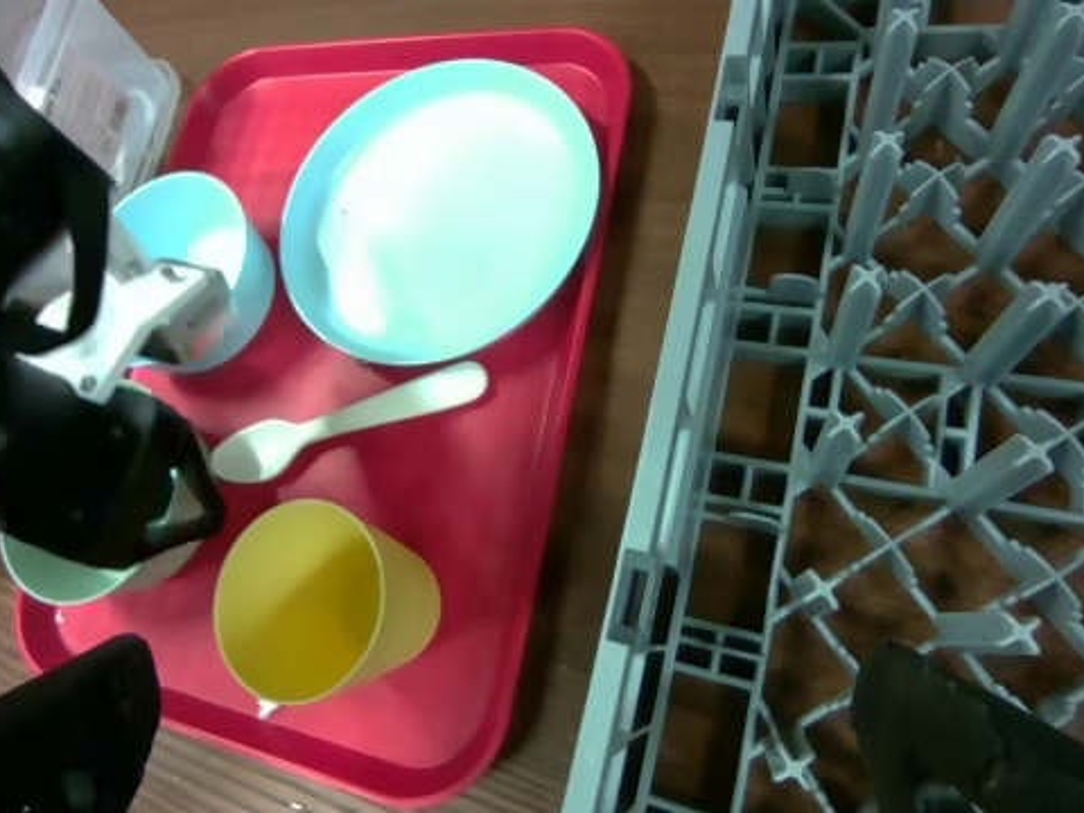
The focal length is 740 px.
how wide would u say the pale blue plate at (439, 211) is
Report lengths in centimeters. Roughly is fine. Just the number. 19
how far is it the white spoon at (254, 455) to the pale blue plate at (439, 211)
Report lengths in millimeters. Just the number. 169
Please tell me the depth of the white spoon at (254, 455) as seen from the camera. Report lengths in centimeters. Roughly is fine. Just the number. 39
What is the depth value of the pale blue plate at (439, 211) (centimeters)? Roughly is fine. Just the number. 41
